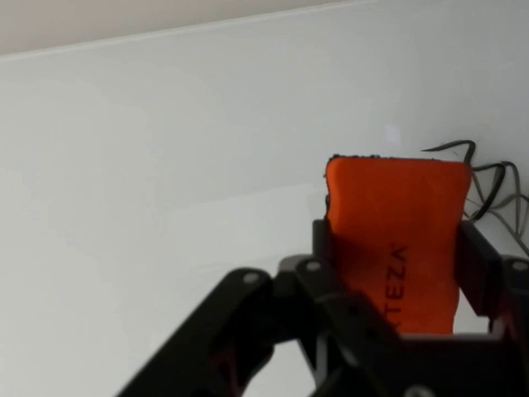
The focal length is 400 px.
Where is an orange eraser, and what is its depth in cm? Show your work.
Location: (395, 209)
Edges: (330, 240), (455, 249)
Apparent size = √((455 − 330)² + (249 − 240)²) = 125 px
Actual size ≈ 4.8 cm
Distance from the camera = focal length × actual size / apparent size = 400 × 4.8 / 125 = 15.4 cm
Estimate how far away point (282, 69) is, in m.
0.315
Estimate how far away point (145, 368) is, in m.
0.085
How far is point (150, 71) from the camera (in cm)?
32.1
